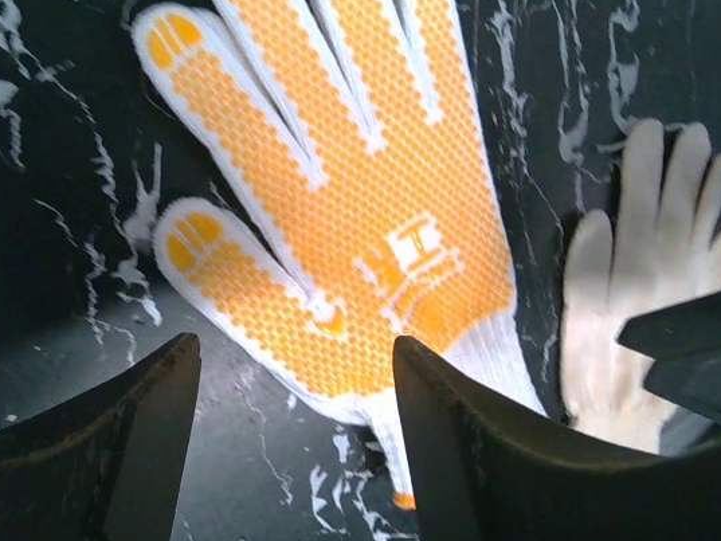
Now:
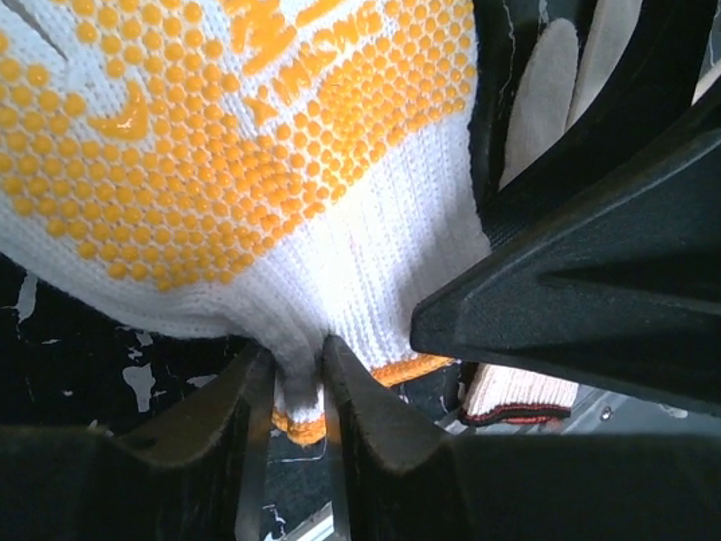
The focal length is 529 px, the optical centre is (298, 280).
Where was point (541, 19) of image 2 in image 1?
[579, 210]
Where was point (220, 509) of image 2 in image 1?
on the gripper
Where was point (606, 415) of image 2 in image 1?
hidden
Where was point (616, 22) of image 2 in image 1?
[640, 201]
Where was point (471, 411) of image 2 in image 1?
hidden
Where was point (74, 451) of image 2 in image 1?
on the gripper
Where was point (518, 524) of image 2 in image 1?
on the gripper
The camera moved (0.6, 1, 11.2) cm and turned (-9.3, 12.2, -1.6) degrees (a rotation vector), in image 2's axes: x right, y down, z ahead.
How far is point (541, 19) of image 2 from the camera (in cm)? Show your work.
In image 1: (579, 210)
Lens distortion: small
Without the rotation = (579, 210) rotated by (9.3, -12.2, 1.6) degrees = (457, 136)
Shift in y = 136 - 19 = 117 px
Pixels from centre = 136 - 280 = -144 px
Depth = (focal length × move down - pixels from centre × move ahead) / shift = (529 × 1 - (-144) × 11.2) / 117 = (529 - (-1612.8)) / 117 = 2141.8 / 117 = 18.3 cm
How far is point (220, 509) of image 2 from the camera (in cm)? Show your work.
In image 1: it moves with the camera, so can't triangulate
Estimated depth ≈ 6.1 cm
